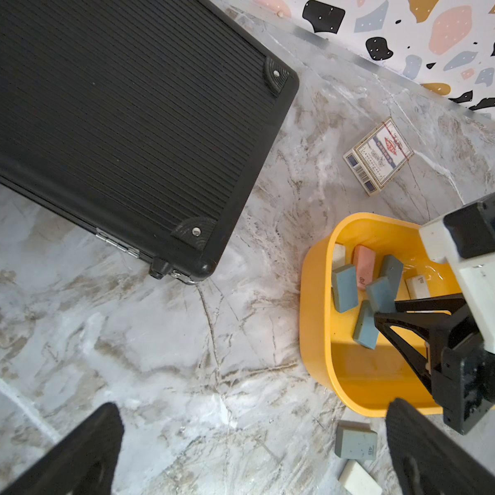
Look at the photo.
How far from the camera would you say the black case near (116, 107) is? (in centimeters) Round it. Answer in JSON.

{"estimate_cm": 20}

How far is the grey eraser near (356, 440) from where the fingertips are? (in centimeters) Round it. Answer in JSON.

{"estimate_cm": 24}

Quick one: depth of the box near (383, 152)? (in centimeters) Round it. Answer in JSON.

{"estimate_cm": 35}

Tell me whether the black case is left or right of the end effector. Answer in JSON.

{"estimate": "left"}

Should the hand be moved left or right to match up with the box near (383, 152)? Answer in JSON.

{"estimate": "right"}

